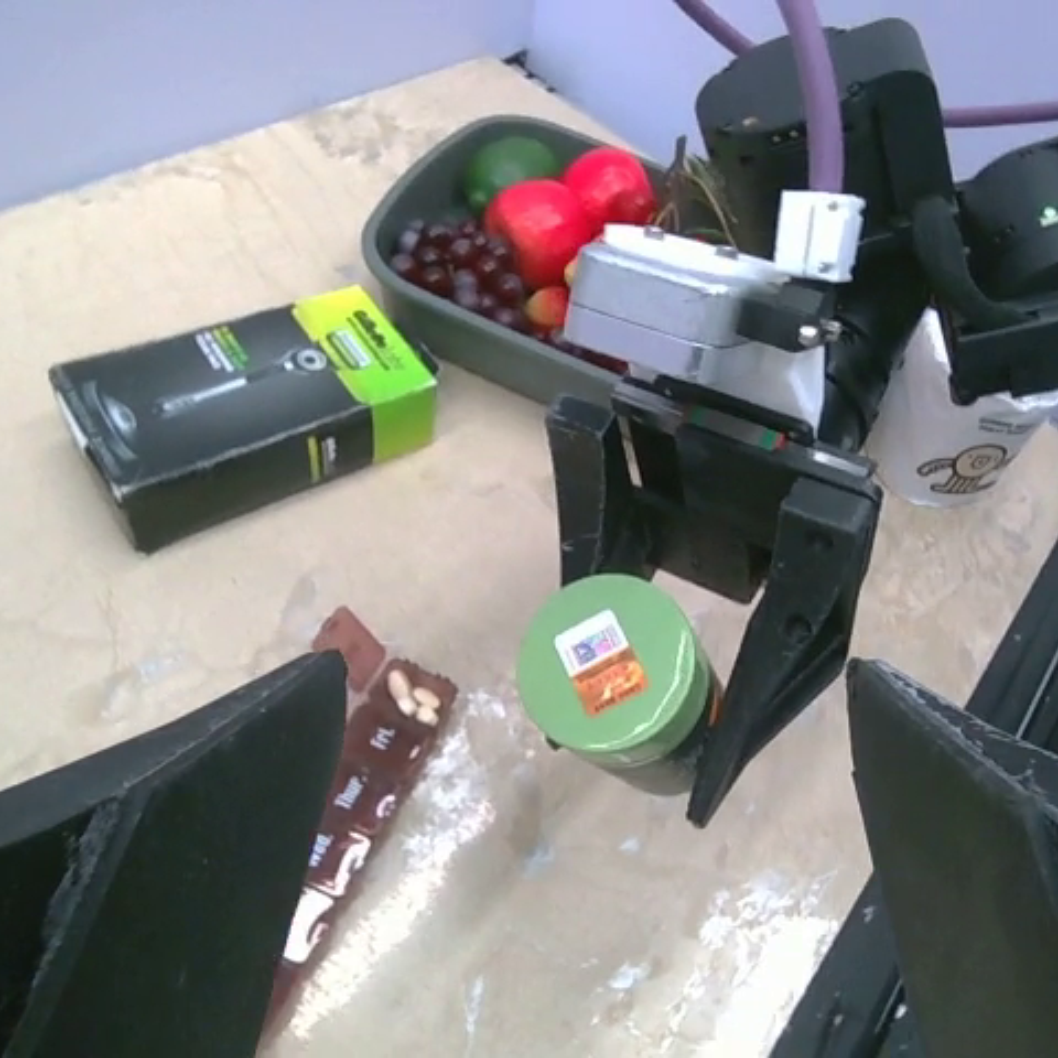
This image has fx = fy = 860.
Question: To find the black-and-lime box @ (208, 424) in a copy of this photo rotated 180 degrees, should you look on the right or left?
[1] right
[2] left
Answer: [1]

Question: In a list sorted by decreasing x-coordinate, would an object exactly at the image centre come after or before the black-and-lime box @ (208, 424)?
[1] before
[2] after
Answer: [1]

